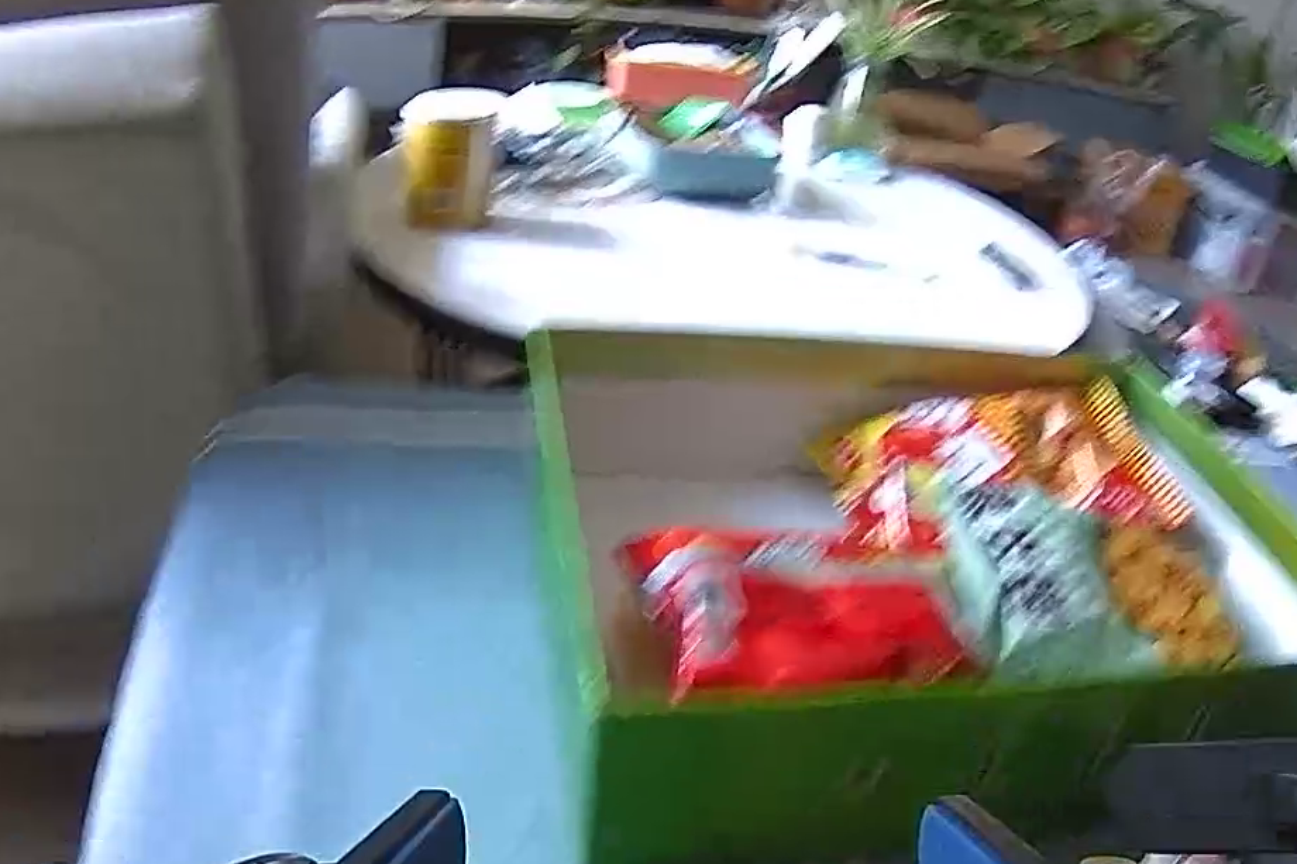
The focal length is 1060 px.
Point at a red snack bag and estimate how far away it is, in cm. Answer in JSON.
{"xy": [774, 612], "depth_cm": 29.6}
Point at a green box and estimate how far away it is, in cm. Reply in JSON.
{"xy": [650, 429], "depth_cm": 42.9}
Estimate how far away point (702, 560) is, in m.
0.308
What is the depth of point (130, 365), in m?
0.479
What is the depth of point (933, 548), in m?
0.384
